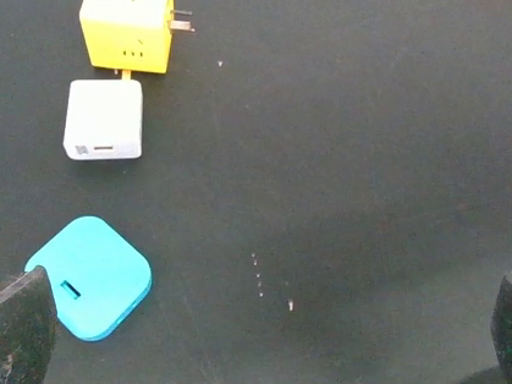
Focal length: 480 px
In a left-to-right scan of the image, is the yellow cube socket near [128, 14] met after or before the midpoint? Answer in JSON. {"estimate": "before"}
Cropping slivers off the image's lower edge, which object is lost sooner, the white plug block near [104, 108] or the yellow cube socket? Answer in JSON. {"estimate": "the white plug block"}
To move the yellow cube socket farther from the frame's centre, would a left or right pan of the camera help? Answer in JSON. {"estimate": "right"}
